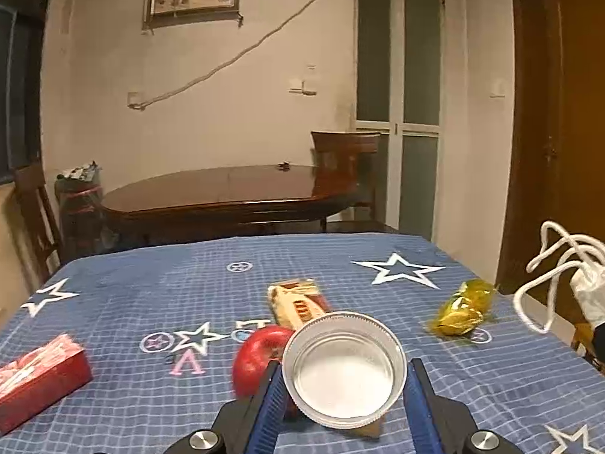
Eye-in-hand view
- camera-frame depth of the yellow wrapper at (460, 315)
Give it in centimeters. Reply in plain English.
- The yellow wrapper at (460, 315) sits 40.4 cm from the camera.
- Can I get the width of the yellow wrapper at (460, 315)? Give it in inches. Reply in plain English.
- The yellow wrapper at (460, 315) has a width of 1.8 in.
